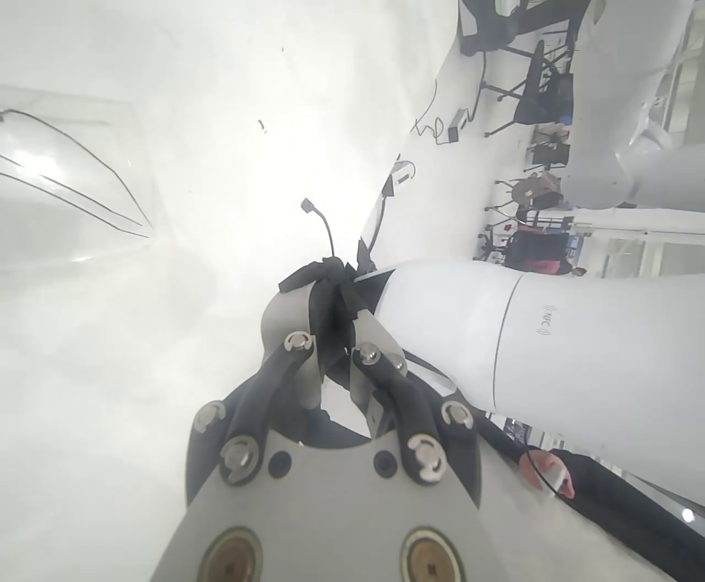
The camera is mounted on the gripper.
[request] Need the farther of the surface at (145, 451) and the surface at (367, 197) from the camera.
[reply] The surface at (367, 197)
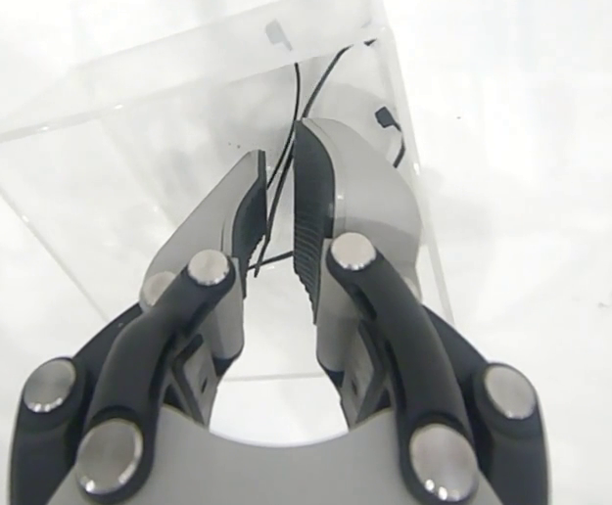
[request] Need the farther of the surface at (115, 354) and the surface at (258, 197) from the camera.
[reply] The surface at (258, 197)
